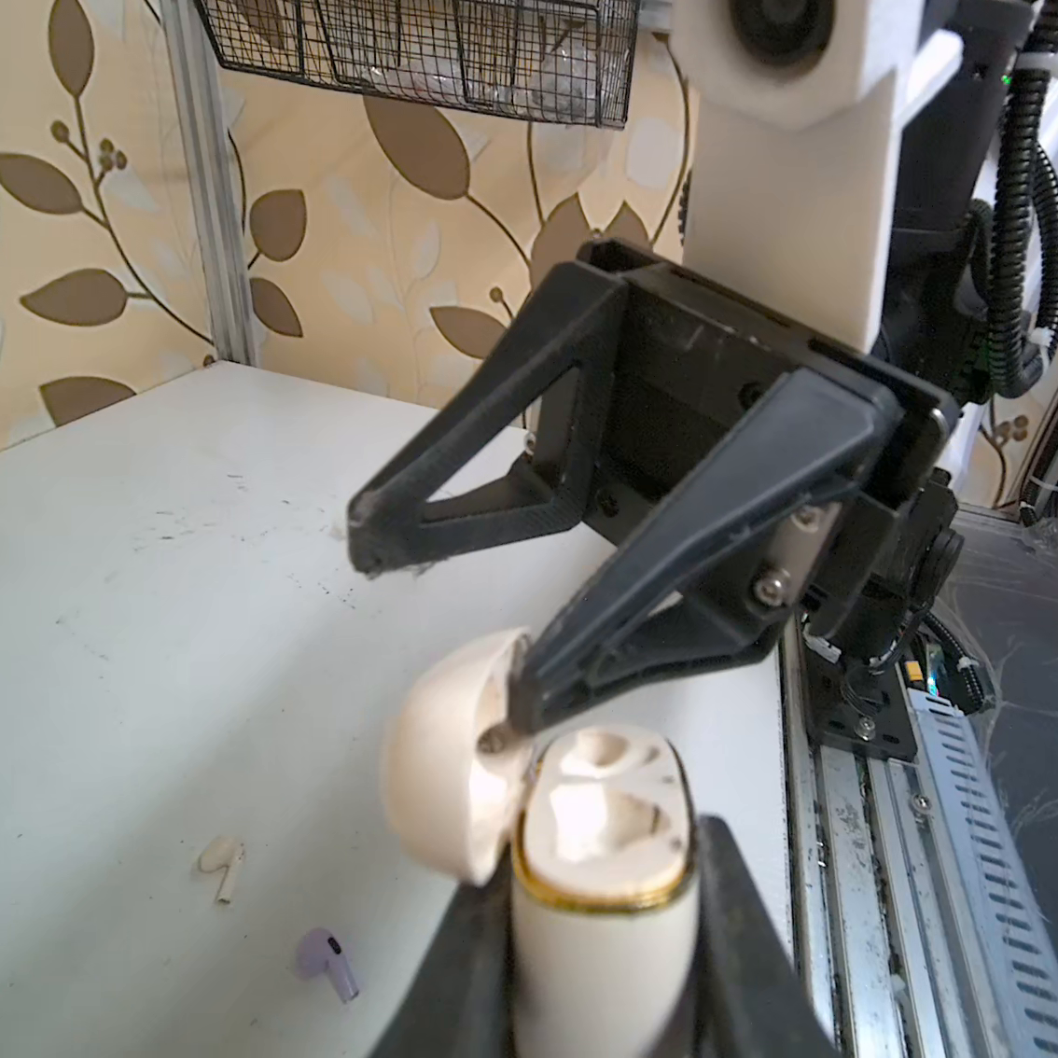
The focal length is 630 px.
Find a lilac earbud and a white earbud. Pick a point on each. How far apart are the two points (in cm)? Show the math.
Lilac earbud: pixel (327, 956), depth ≈ 26.5 cm
White earbud: pixel (223, 862), depth ≈ 29.3 cm
Gap across the image ≈ 6.5 cm
Depth gap = 29.3 − 26.5 = 2.8 cm
Distance = √(gap across the image² + depth gap²) = √(6.5² + 2.8²) = 7.1 cm
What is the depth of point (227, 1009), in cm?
25.0
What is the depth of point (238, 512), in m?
0.53
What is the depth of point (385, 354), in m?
0.81
